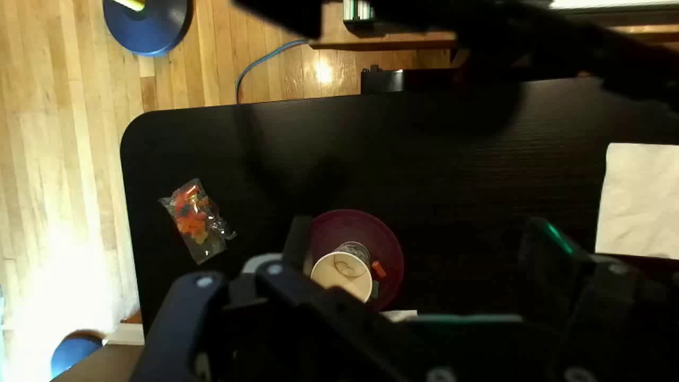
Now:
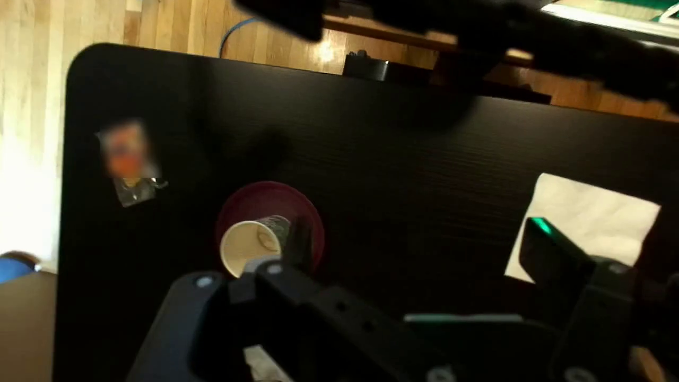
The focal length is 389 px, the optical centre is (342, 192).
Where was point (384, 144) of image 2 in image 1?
[442, 149]
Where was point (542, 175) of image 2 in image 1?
[610, 145]
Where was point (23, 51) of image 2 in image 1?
[52, 138]
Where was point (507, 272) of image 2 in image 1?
[596, 251]
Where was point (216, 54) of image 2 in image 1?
[234, 100]
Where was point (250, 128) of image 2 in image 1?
[305, 163]
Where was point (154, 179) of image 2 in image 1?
[222, 232]
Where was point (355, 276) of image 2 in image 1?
[439, 286]
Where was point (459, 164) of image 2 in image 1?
[522, 153]
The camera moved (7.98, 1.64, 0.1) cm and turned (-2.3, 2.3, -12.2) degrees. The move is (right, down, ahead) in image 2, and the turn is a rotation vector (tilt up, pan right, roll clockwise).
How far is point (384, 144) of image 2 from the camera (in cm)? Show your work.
Match in image 1: (442, 149)
Lens distortion: small
Without the rotation = (442, 149) rotated by (2.3, -2.3, 12.2) degrees = (434, 154)
Parallax in x = 434 - 384 = 50 px
Pixels from centre = 434 - 342 = 92 px
Depth = (focal length * move right - pixels from centre * move ahead) / parallax = (389 * 7.98 - 92 * 0.1) / 50 = (3104.22 - 9.2) / 50 = 3095.02 / 50 = 61.9 cm
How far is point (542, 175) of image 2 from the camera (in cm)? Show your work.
Match in image 1: (610, 145)
Lens distortion: small
Without the rotation = (610, 145) rotated by (2.3, -2.3, 12.2) degrees = (594, 186)
Parallax in x = 594 - 542 = 52 px
Pixels from centre = 594 - 342 = 252 px
Depth = (focal length * move right - pixels from centre * move ahead) / parallax = (389 * 7.98 - 252 * 0.1) / 52 = (3104.22 - 25.2) / 52 = 3079.02 / 52 = 59.2 cm
